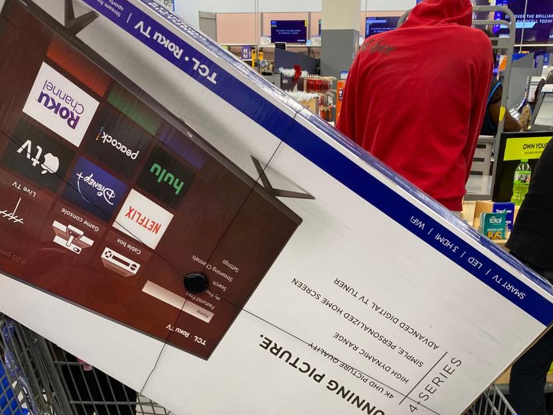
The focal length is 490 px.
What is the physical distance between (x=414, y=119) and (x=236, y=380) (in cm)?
80

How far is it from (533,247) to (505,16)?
10.8 meters

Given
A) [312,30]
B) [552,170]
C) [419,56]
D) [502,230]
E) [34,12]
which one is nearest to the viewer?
[34,12]

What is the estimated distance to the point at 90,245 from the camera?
0.77 metres

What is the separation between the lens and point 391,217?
2.37 ft

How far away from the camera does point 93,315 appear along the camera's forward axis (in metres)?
0.80

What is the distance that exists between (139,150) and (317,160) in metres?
0.26

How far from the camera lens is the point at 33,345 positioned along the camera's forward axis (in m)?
1.06

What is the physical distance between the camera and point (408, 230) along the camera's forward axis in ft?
2.37

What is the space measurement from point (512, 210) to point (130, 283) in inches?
72.7

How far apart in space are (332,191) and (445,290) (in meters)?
0.23

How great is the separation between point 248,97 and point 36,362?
2.58 ft

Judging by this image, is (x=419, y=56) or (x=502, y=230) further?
(x=502, y=230)

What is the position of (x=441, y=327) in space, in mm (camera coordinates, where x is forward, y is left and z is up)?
(760, -257, -188)

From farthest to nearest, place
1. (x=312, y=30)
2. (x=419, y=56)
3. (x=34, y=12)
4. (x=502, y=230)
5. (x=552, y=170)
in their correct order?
1. (x=312, y=30)
2. (x=502, y=230)
3. (x=552, y=170)
4. (x=419, y=56)
5. (x=34, y=12)

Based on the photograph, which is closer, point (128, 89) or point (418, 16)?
point (128, 89)

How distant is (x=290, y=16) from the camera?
39.6ft

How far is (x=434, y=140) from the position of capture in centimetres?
126

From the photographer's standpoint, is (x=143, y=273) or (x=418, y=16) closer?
(x=143, y=273)

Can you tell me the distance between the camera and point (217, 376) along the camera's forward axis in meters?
0.83

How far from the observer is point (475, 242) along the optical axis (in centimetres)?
72

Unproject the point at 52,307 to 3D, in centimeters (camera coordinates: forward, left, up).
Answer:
(81, 36, -16)

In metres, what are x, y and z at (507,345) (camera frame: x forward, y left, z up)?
(0.76, -0.36, -0.22)
